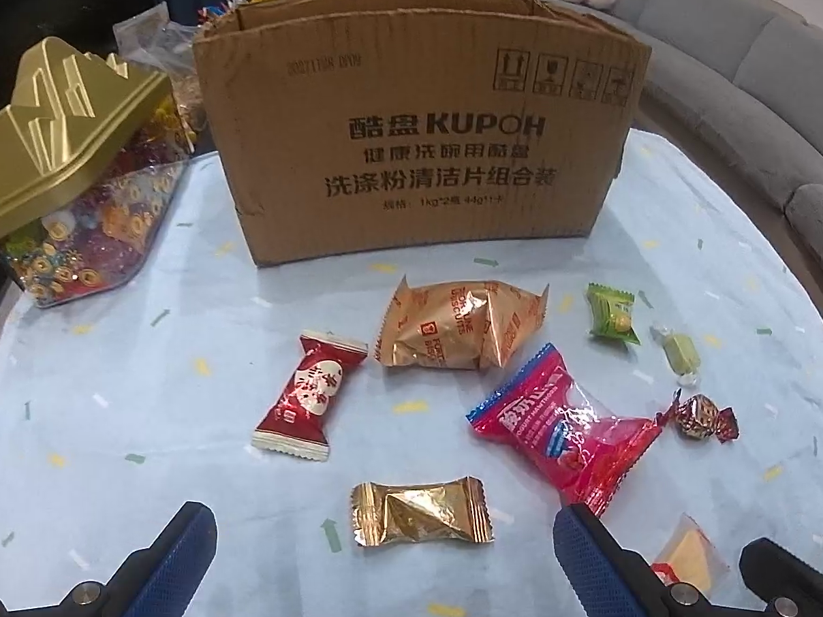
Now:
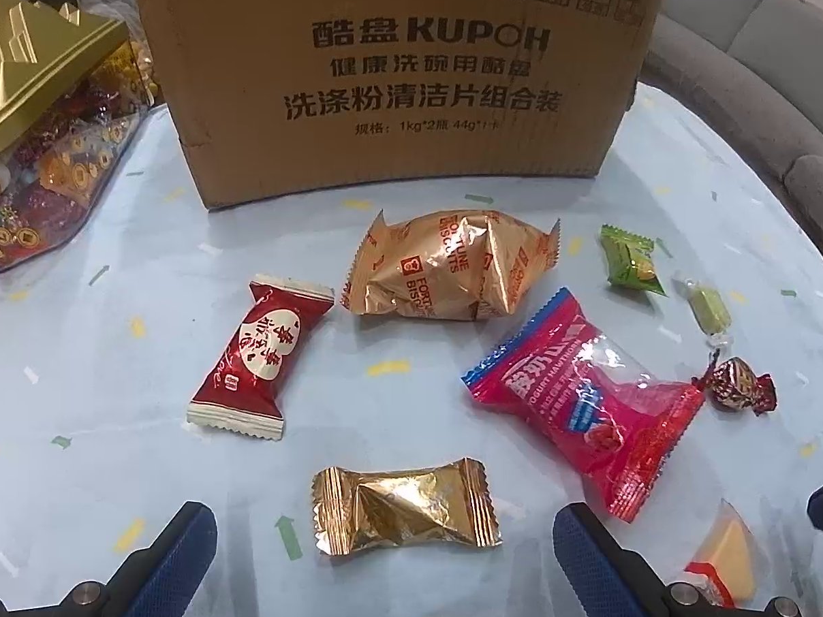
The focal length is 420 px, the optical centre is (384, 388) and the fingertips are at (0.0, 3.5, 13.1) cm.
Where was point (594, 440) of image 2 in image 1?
[564, 464]
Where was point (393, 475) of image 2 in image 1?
[413, 488]
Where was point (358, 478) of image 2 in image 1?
[387, 490]
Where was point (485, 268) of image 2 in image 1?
[485, 332]
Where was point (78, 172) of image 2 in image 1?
[135, 221]
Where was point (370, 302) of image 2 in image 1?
[396, 356]
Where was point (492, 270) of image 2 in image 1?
[490, 334]
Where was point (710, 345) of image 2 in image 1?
[679, 384]
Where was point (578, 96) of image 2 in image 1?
[570, 171]
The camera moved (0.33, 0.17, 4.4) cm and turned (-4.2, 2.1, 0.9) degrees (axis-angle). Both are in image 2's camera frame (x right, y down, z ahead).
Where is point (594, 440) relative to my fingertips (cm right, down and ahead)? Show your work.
Match in image 1: (564, 464)
Lens distortion: significant, but it mostly cancels in the depth
With the camera's turn undone = (564, 464) rotated by (4.2, -2.1, -0.9) degrees = (545, 429)
Shift in x = 545 - 594 = -49 px
Pixels from centre = 545 - 384 = 161 px
Depth = (focal length * move right - pixels from centre * move ahead) / shift = (420 * 0.33 - 161 * 4.4) / (-49) = (138.6 - 708.4) / (-49) = -569.8 / (-49) = 11.6 cm
Right of the camera: about 6.4 cm
Down from the camera: about 1.6 cm
From the fingertips = (right, down, depth) - fingertips = (6.4, 1.6, 11.6) - (0.0, 3.5, 13.1) = (6.4, -1.9, -1.5) cm
Is that point where the fingertips would close? no
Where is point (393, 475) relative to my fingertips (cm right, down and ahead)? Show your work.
Match in image 1: (413, 488)
Lens distortion: too large to triangulate
Estimated depth: about 12.7 cm
Right of the camera = (x - centre x) * depth / focal length = (393 - 384) * 12.7 / 420 = 0.3 cm
Down from the camera = (y - centre y) * depth / focal length = (475 - 388) * 12.7 / 420 = 2.6 cm
From the fingertips = (right, down, depth) - fingertips = (0.3, 2.6, 12.7) - (0.0, 3.5, 13.1) = (0.3, -0.9, -0.4) cm
Is that point where the fingertips would close? yes
